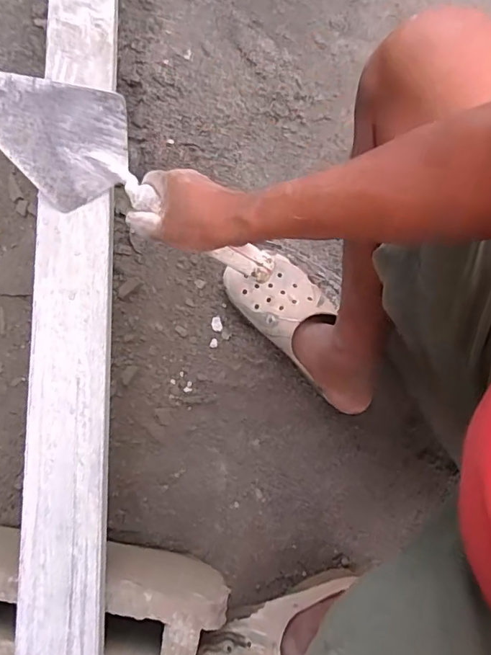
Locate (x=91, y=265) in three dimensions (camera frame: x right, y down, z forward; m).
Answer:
(-0.166, -0.066, 0.509)

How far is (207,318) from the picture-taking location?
0.750 m

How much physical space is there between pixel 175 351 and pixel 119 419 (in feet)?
0.422

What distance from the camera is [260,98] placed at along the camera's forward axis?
82.3cm

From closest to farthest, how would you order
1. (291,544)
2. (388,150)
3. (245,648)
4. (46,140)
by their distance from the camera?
(388,150) < (46,140) < (245,648) < (291,544)

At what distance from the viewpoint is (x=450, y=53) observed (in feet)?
1.418

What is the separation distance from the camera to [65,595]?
1.482ft

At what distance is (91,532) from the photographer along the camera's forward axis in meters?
0.463

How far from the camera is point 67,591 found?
0.452 m

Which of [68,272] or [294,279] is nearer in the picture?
[68,272]

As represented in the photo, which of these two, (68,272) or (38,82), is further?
(68,272)

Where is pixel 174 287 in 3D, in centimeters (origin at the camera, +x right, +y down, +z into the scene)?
(-11.2, -6.3, 75.3)

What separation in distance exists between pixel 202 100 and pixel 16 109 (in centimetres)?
43.9

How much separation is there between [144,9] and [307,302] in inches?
23.74

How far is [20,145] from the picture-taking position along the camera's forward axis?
0.468m

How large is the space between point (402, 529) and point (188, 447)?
32.2 centimetres

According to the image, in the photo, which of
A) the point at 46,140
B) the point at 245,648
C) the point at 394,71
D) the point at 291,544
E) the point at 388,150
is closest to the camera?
the point at 388,150

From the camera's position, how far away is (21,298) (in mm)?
709

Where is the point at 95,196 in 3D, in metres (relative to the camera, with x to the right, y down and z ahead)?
(-0.164, -0.142, 0.518)

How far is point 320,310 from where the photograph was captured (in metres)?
0.703

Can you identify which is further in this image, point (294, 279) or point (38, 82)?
point (294, 279)

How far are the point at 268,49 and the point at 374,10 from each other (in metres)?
0.189

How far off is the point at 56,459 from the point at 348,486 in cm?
42.9
